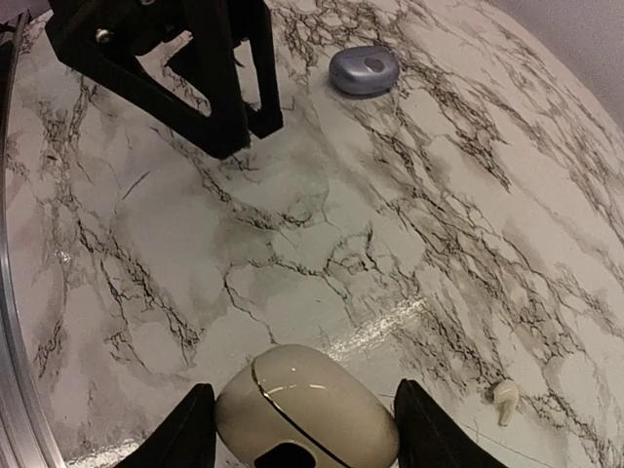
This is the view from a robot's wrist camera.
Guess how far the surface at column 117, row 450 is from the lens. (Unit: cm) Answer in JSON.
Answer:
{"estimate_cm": 14.8}
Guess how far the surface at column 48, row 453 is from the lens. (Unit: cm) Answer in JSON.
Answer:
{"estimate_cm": 13.9}
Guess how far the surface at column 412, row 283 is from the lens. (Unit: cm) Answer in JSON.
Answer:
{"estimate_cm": 20.6}
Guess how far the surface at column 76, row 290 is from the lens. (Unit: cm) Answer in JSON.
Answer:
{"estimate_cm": 18.5}
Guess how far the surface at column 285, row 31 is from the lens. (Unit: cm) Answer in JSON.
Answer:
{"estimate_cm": 30.5}
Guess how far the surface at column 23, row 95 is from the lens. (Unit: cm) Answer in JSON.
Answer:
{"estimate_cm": 25.5}
